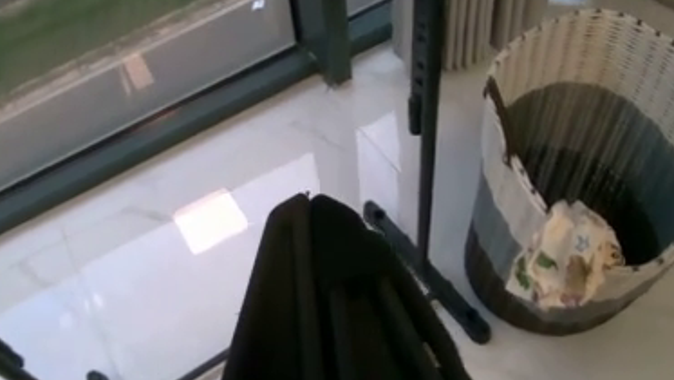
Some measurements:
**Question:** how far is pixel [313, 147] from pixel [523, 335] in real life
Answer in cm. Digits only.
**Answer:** 66

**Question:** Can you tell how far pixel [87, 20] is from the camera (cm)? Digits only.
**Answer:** 128

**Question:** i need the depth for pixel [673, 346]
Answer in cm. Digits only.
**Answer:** 118

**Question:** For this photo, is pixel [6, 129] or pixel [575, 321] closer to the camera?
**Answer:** pixel [575, 321]

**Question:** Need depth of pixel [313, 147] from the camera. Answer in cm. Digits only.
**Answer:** 152

